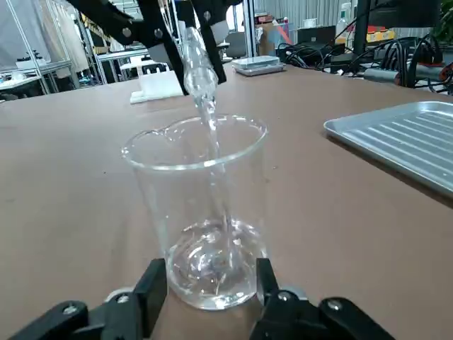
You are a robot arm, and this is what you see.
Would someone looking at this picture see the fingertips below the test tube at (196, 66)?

Yes.

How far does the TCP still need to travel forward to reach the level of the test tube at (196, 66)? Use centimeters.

~5.6 cm.

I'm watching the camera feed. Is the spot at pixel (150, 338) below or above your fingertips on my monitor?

Below.

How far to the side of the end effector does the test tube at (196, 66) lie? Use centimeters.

Left: 1.4 cm.

